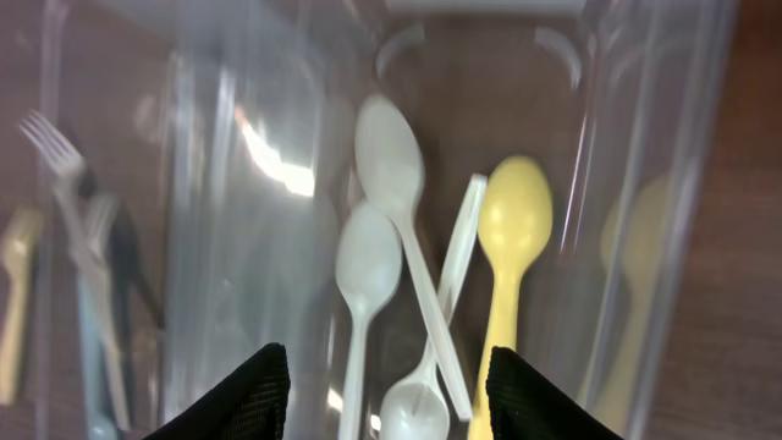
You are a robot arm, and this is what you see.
* **the yellow spoon seen at <515, 221> left-right offset from the gripper axis:** 6 cm to the right.
* **sideways and up-down gripper shift to the white spoon seen at <413, 408>:** 1 cm to the right, then 11 cm down.
* **forward distance from the gripper tips along the approach axis to the yellow spoon seen at <515, 221>:** 10 cm.
* **viewer distance to the white spoon seen at <413, 408>:** 21 cm.
